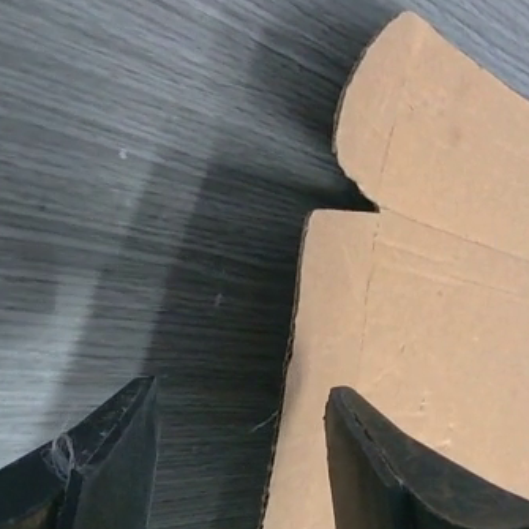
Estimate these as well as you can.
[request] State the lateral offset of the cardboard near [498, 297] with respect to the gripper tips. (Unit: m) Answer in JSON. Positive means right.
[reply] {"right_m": 0.107}
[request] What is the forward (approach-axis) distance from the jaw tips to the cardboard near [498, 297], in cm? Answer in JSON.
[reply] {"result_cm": 8.8}
